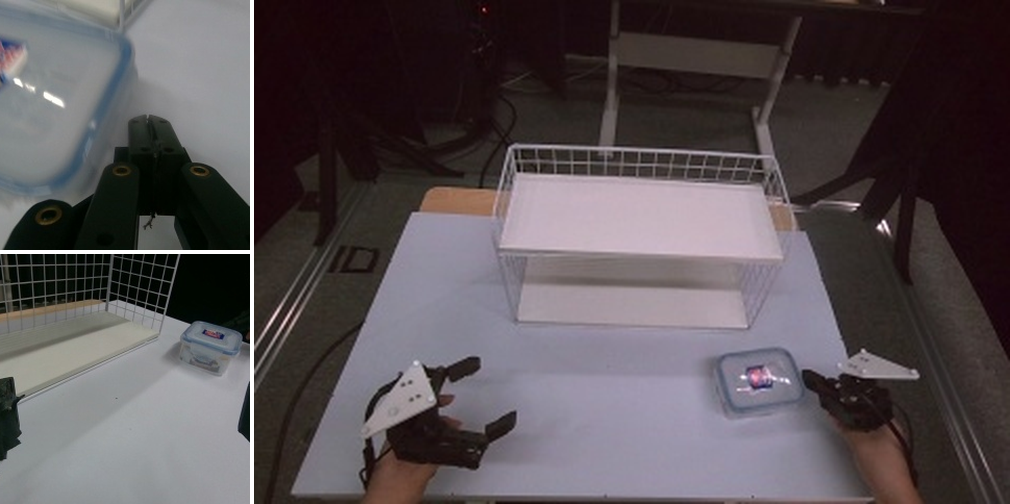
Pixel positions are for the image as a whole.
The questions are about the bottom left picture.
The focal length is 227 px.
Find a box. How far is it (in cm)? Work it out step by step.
Position in the image: (210, 347)
Opposite edges: (180, 337), (234, 355)
Span in pixels = √((234 − 180)² + (355 − 337)²) = 57 px
True span ≈ 8.9 cm
Distance = focal length × true span ÷ span in pixels = 227 × 8.9 ÷ 57 = 35.4 cm
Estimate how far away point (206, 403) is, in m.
0.317
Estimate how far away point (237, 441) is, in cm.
26.2
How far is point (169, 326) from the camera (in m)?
0.573
